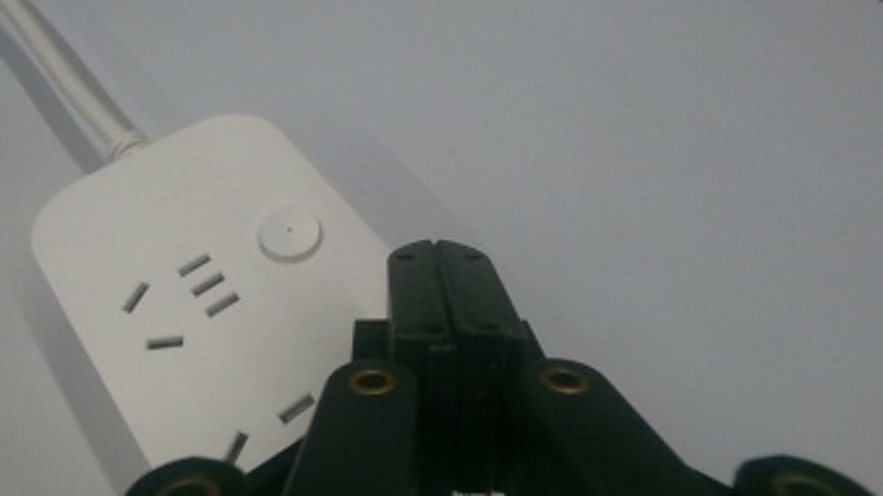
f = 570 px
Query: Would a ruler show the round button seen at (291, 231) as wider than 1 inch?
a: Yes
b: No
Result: b
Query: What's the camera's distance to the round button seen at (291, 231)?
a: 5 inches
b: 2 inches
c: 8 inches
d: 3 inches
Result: a
